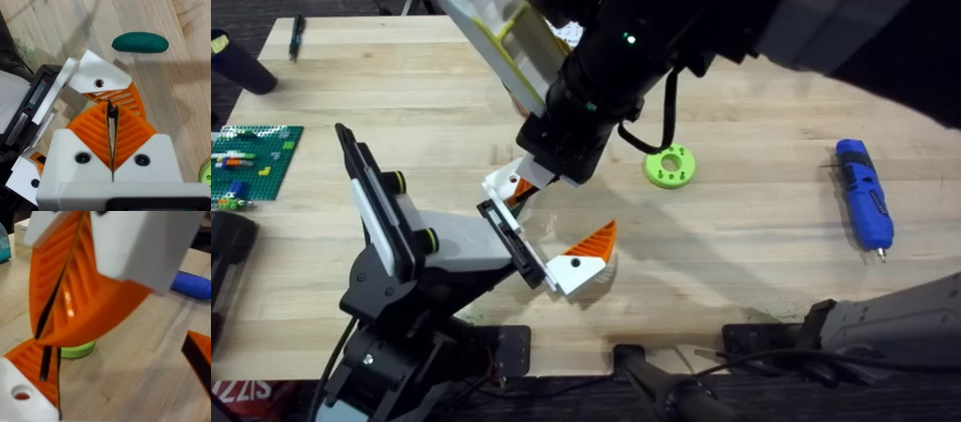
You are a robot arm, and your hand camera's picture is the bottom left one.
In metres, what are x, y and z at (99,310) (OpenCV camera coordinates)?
(-0.002, -0.002, 0.103)

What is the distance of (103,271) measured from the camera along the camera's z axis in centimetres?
9.7

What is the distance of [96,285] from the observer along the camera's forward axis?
106 millimetres

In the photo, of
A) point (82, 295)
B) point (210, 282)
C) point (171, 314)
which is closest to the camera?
point (82, 295)

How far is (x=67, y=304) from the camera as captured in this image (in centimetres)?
11.4

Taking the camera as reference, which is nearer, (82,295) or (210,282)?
(82,295)

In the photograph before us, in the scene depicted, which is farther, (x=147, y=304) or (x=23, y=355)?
(x=147, y=304)

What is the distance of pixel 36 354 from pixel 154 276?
0.309ft

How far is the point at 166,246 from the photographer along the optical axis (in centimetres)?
9.9

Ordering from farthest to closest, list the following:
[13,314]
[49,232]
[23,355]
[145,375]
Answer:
[13,314] > [145,375] > [23,355] > [49,232]

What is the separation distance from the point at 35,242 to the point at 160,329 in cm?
40.7

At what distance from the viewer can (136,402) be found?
36.7 centimetres

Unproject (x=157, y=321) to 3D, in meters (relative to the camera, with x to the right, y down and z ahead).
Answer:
(0.095, 0.010, 0.543)

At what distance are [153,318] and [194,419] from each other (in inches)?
8.80

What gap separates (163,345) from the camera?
1.584ft

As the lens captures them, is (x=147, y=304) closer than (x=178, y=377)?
No

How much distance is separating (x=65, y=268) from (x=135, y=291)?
0.035 m

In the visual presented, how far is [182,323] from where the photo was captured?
552 mm

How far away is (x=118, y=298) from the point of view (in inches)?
4.01

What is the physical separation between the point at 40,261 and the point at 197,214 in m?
0.075

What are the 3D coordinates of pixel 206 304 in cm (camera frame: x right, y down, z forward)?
(21.1, -2.6, 63.6)

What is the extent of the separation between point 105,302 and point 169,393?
32.5 cm

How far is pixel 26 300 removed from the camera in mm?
522
